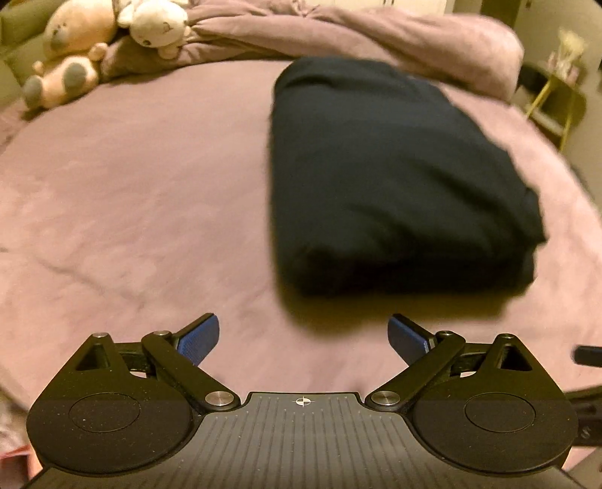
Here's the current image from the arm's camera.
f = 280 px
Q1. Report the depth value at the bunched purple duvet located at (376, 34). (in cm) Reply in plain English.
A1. About 55.7 cm.

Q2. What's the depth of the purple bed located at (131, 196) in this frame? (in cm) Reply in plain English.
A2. 29.4 cm or so.

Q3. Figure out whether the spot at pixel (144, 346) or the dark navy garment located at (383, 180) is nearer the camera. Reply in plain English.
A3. It's the spot at pixel (144, 346).

